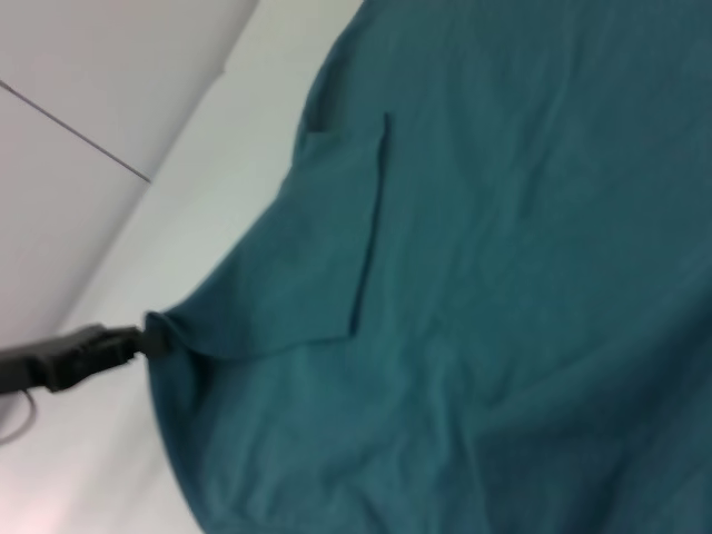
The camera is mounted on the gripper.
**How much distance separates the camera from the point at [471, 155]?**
Estimated at 0.411 m.

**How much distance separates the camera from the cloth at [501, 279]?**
Estimated at 0.342 m.

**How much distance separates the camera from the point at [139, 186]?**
Estimated at 0.840 m.

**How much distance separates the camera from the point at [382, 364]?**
Estimated at 0.371 m.

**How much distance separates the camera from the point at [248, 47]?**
Estimated at 0.820 m.

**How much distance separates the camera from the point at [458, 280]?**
Estimated at 0.363 m.

